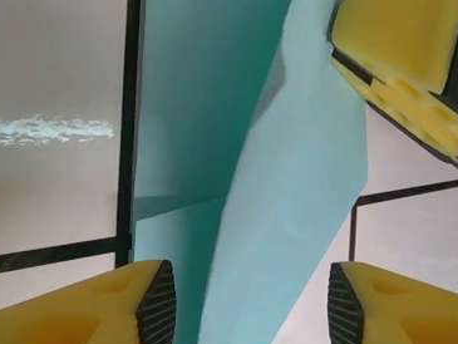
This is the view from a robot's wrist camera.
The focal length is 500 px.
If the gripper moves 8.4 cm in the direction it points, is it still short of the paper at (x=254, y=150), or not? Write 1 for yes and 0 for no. 0
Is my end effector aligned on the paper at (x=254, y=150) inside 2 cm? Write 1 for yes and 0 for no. 1
